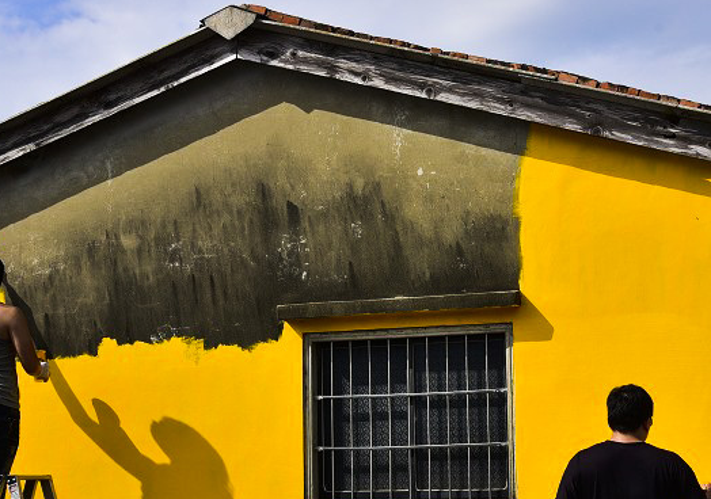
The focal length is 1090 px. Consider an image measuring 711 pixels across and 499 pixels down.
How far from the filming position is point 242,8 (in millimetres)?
6606

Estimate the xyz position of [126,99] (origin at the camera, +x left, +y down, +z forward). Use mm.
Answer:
(1375, -901, 6863)

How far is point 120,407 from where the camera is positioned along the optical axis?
22.0ft

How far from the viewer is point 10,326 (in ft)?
20.9

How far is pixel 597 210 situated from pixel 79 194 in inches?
127

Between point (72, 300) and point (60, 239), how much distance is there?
0.39 m

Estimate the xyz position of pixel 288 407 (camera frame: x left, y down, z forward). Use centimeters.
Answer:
(39, 91, 629)

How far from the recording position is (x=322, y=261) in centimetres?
635

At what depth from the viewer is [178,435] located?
21.4 ft

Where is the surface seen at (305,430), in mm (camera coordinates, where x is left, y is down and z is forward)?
(283, 1036, 6232)

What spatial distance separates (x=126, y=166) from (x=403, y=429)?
7.82 ft

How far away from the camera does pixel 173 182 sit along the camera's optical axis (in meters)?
6.78

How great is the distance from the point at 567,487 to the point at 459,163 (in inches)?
78.4

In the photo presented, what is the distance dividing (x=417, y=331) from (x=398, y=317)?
134 mm

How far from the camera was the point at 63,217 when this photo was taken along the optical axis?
698 cm

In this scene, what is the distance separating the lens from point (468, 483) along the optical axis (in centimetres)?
595

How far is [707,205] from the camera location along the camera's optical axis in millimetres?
5610

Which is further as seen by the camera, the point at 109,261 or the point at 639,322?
the point at 109,261

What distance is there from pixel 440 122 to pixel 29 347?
2658 mm

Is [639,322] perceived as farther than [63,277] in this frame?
No
